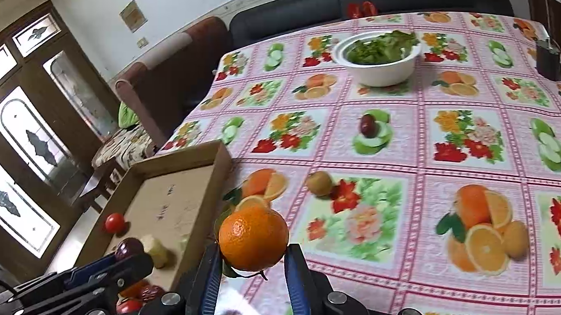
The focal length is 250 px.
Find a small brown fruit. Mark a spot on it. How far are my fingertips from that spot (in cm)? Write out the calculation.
Where the fingertips would meet: pixel (253, 255), depth ≈ 12.9 cm
Small brown fruit: pixel (318, 182), depth ≈ 24.3 cm
Ahead = object depth - fingertip depth = 24.3 - 12.9 = 11.4 cm
Right of the fingertips ≈ 6.5 cm
Down from the fingertips ≈ -4.0 cm
Distance = √(ahead² + right² + down²) = √(11.4² + 6.5² + (-4.0)²) = 13.7 cm
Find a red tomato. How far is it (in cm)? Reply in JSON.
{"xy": [116, 222], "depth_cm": 34.8}
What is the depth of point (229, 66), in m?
0.604
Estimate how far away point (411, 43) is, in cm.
28.1
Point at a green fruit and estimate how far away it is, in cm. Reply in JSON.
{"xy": [380, 115], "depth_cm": 29.3}
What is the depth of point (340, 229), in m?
0.220
